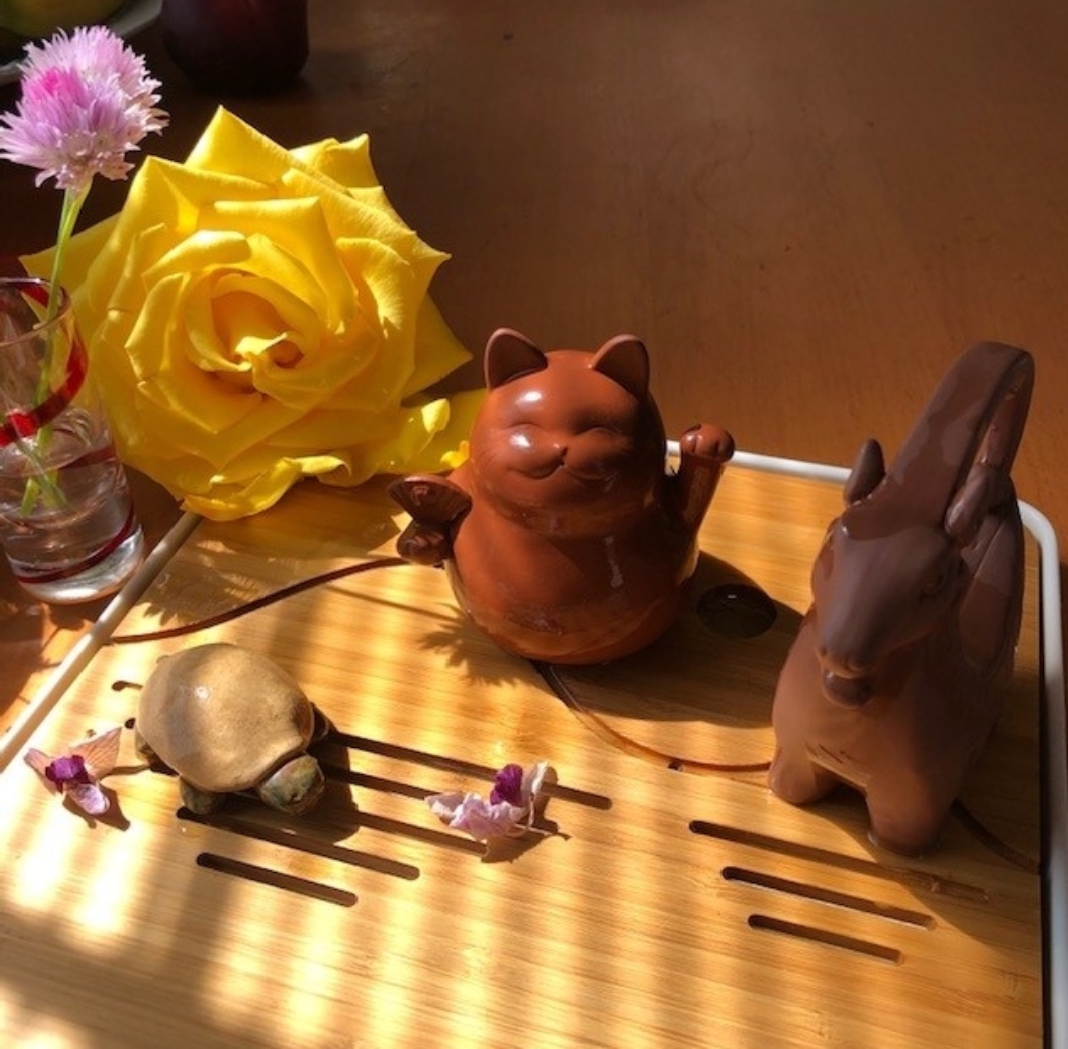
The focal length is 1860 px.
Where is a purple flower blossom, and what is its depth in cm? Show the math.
Pixel: (499, 803)
Edge pixels: (443, 821), (553, 781)
Span in the image = sqrt((553 - 443)^2 + (821 - 781)^2) = 117 px
Physical span ≈ 2.2 cm
Distance from the camera = focal length * physical span / span in the image = 1860 * 2.2 / 117 = 35.0 cm
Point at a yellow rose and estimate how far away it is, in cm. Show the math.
Pixel: (264, 323)
Edge pixels: (122, 211), (453, 465)
Span in the image = sqrt((453 - 122)^2 + (465 - 211)^2) = 417 px
Physical span ≈ 9.3 cm
Distance from the camera = focal length * physical span / span in the image = 1860 * 9.3 / 417 = 41.5 cm
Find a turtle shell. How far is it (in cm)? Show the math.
Pixel: (223, 717)
Edge pixels: (139, 703), (313, 730)
Span in the image = sqrt((313 - 139)^2 + (730 - 703)^2) = 176 px
Physical span ≈ 3.3 cm
Distance from the camera = focal length * physical span / span in the image = 1860 * 3.3 / 176 = 34.9 cm
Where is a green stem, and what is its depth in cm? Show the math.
Pixel: (46, 369)
Edge pixels: (26, 514), (70, 190)
Span in the image = sqrt((70 - 26)^2 + (514 - 190)^2) = 327 px
Physical span ≈ 7.0 cm
Distance from the camera = focal length * physical span / span in the image = 1860 * 7.0 / 327 = 39.8 cm
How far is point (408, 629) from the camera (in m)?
0.388
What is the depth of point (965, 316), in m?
0.497
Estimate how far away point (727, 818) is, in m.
0.349
